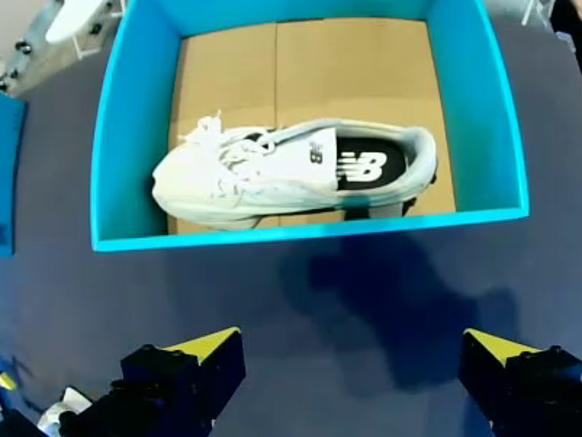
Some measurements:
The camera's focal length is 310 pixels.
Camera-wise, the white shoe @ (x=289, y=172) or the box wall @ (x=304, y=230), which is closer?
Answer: The box wall
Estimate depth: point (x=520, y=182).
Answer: 19.4 cm
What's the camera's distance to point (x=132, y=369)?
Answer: 7.1 cm
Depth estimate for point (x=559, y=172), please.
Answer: 31.4 cm
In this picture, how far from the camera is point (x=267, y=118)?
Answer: 35.8 cm
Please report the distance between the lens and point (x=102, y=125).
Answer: 23.7 cm
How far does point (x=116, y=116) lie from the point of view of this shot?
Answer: 25.8 cm
